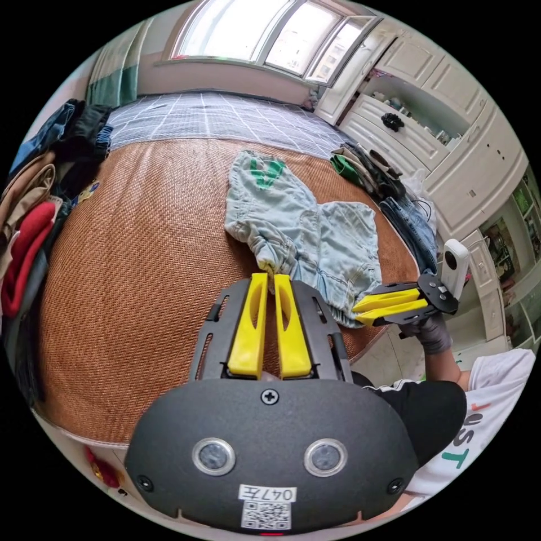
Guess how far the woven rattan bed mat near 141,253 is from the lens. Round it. 0.50 metres
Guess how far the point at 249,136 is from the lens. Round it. 1.26 metres
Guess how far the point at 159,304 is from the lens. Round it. 0.47 metres
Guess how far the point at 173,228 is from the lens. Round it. 0.59 metres
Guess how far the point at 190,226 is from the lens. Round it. 0.63 metres
